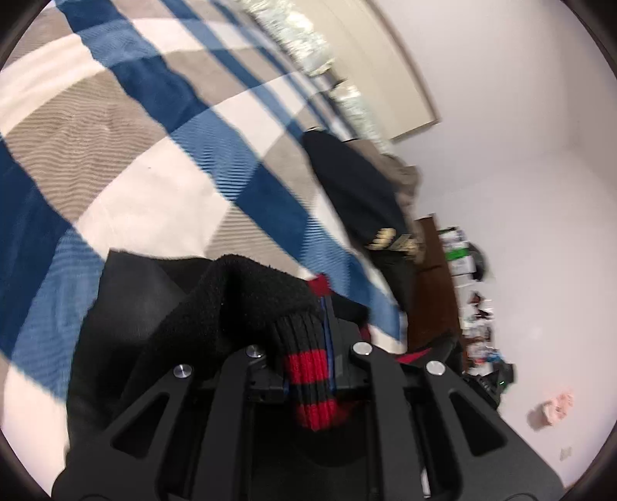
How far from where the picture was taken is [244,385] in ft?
0.202

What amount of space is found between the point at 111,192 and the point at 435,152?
6.551 ft

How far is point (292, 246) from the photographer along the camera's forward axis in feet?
1.333

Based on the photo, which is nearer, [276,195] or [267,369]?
[267,369]

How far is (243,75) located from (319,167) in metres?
0.320

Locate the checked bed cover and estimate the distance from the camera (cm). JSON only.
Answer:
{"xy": [127, 153], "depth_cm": 19.0}

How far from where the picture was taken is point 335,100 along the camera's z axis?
1.058 meters

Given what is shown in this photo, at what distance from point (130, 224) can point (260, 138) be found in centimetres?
33.0

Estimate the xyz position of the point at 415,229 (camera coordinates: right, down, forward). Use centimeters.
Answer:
(39.6, -7.4, 81.3)

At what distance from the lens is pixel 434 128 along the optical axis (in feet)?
4.720

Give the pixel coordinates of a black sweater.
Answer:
[239,304]

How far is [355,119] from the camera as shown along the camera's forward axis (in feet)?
3.635

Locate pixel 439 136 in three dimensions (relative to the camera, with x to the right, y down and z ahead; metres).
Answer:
(1.007, -0.866, 1.479)

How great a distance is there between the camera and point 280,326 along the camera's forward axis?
7.9 centimetres

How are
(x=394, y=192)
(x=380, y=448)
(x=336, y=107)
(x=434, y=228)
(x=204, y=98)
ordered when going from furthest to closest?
(x=434, y=228) → (x=336, y=107) → (x=394, y=192) → (x=204, y=98) → (x=380, y=448)

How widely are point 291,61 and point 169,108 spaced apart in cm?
90.6

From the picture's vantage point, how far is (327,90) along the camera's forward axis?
109.3 cm

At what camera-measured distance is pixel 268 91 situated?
54.2cm

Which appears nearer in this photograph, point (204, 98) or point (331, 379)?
point (331, 379)
